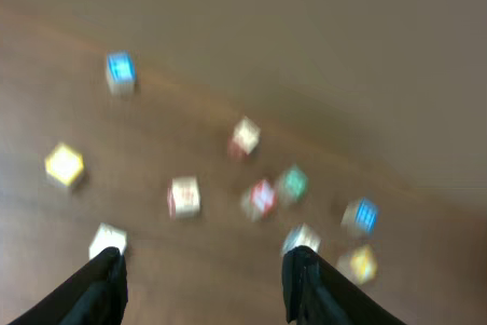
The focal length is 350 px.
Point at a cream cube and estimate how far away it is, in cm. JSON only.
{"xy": [110, 237], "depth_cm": 37.2}
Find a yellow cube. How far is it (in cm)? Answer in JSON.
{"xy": [65, 160], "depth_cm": 39.0}
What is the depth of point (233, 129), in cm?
52.7
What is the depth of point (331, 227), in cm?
50.6
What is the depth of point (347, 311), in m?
0.061
